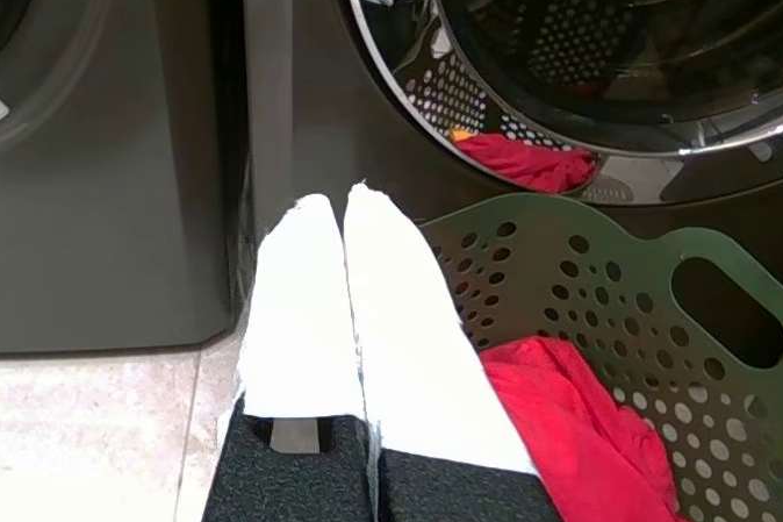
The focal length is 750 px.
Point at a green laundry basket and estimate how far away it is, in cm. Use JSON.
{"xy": [551, 274], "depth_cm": 71.2}
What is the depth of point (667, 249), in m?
0.604
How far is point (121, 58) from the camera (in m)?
0.640
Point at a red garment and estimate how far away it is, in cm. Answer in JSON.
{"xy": [546, 170], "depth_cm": 66.4}
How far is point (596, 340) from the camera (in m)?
0.700
